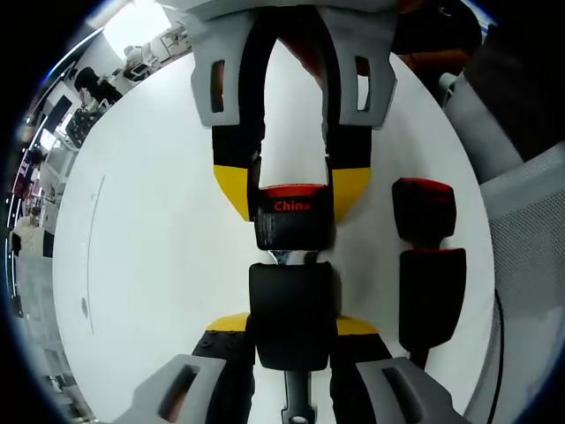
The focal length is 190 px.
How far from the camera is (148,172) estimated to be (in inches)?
7.19

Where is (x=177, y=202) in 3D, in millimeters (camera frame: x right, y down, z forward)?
(-113, -23, 163)

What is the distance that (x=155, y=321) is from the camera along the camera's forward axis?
0.135 metres

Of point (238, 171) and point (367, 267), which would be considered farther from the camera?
point (367, 267)

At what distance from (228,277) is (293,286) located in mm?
63

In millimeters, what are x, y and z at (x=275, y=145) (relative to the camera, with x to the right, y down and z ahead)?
(-14, -75, 164)

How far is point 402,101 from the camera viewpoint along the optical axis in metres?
0.166

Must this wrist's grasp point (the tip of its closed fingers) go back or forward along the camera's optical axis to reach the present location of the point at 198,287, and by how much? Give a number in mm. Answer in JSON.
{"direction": "forward", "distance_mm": 24}

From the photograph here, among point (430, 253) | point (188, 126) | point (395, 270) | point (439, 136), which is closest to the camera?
point (430, 253)

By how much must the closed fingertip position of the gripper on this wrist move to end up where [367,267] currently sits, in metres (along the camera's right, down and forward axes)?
(0.053, -0.028, 0.012)

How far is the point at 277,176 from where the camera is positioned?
15.5 cm

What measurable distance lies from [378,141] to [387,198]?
60mm

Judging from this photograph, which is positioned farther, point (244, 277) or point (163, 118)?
point (163, 118)

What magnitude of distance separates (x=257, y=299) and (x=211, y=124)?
98 millimetres

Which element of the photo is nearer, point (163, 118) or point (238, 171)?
point (238, 171)

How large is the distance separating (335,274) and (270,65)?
0.300 meters

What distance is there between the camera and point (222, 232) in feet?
0.486

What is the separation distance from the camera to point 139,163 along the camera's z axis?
0.192m

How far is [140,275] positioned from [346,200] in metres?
0.210

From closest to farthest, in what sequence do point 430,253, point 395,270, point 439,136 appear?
point 430,253 → point 395,270 → point 439,136

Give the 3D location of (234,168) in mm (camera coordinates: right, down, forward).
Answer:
(-30, -31, 94)

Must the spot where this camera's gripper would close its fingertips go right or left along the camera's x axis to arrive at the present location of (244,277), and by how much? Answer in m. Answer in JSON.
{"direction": "left", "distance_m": 0.039}

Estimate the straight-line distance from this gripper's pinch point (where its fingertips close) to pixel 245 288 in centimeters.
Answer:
4.4

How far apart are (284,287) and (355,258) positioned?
0.059 m

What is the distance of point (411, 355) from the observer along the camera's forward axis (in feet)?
0.313

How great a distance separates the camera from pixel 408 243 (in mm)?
126

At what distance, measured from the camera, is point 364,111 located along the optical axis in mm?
70
